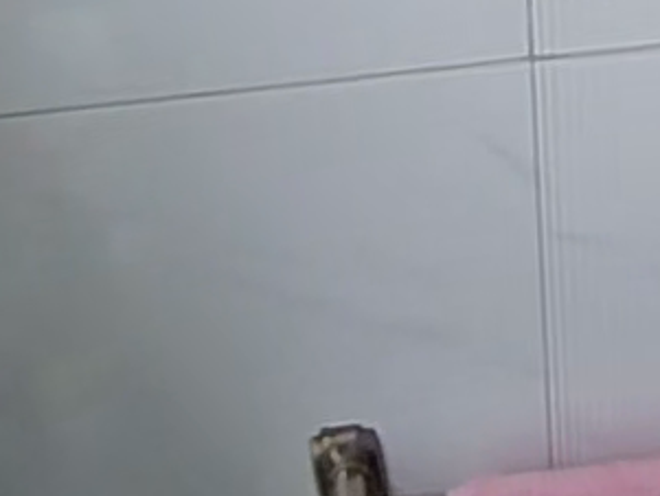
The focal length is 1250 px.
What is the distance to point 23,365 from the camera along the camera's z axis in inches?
37.30

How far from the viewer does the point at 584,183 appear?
2.321ft

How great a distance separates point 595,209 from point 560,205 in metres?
0.025

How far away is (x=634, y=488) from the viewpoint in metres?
0.744

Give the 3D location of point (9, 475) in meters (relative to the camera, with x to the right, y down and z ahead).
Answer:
(-0.230, 0.166, 0.944)

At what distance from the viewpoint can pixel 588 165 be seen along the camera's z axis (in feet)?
2.303

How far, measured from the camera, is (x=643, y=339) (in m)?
0.768

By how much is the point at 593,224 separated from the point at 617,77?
3.66 inches

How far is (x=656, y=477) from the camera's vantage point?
29.17 inches

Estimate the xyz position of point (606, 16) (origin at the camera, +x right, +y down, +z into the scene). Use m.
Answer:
(0.144, -0.121, 0.645)

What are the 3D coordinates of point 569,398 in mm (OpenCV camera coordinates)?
(151, 95, 777)

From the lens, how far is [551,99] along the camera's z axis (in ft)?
2.197

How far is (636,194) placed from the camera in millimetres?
721

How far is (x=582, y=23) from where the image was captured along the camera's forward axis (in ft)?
2.121
